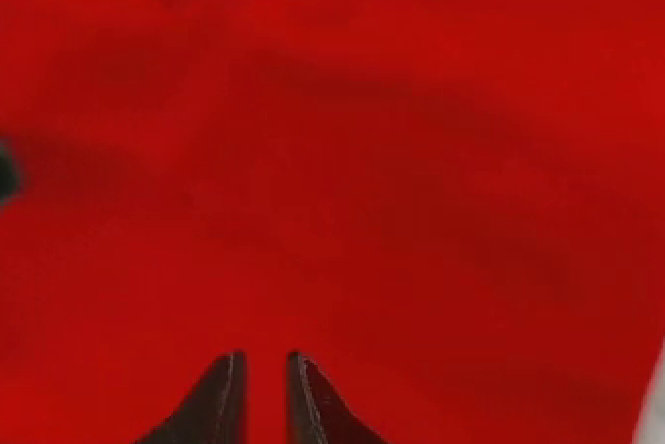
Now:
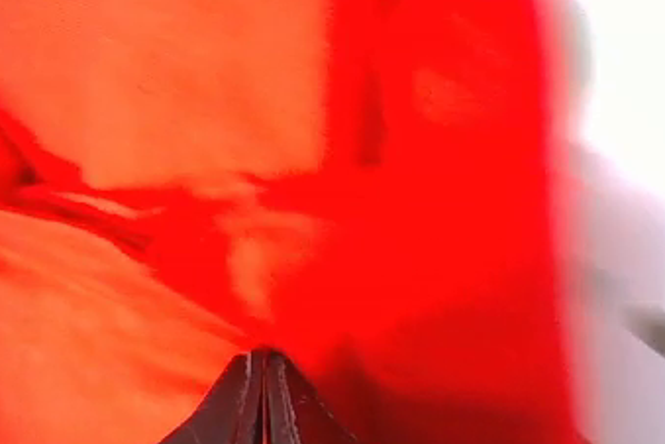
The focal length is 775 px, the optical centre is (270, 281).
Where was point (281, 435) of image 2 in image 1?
on the gripper
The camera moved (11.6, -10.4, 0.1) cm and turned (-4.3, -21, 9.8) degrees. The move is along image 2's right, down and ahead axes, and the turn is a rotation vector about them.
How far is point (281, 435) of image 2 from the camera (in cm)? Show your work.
Match in image 1: it moves with the camera, so can't triangulate
Depth ≈ 10.4 cm
